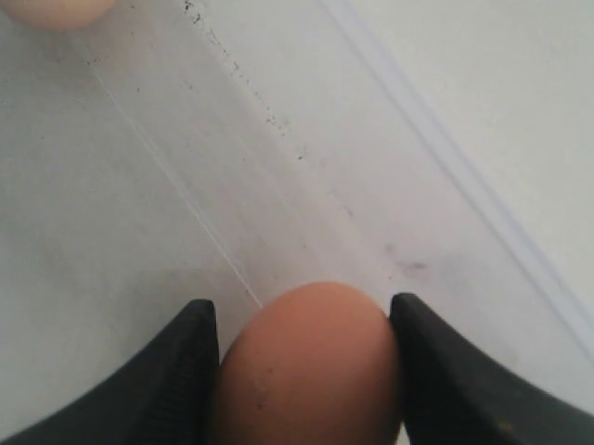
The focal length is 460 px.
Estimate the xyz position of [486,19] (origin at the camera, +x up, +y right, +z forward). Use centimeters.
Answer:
(7.0, 7.1, 17.2)

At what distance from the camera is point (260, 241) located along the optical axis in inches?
5.55

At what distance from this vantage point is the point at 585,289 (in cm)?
16.2

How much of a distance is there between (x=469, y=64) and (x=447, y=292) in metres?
0.083

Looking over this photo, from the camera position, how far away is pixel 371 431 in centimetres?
8.6

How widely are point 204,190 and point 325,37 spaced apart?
67 millimetres

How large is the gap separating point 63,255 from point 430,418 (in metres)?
0.103

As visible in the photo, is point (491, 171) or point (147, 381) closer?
point (147, 381)

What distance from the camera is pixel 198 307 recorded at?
0.363 ft

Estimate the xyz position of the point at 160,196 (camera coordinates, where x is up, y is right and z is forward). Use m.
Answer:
(0.003, -0.040, 0.137)

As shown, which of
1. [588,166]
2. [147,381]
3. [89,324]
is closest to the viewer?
[147,381]

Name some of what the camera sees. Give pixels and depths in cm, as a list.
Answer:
- brown egg [311, 362]: 8.4 cm

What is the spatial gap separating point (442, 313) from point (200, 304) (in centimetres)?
8.1

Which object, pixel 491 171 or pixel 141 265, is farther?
pixel 491 171

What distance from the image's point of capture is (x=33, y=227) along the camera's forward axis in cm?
12.9

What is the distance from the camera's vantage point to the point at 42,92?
0.135 metres

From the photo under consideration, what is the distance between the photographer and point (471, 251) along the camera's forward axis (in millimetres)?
155

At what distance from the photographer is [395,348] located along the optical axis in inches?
3.93
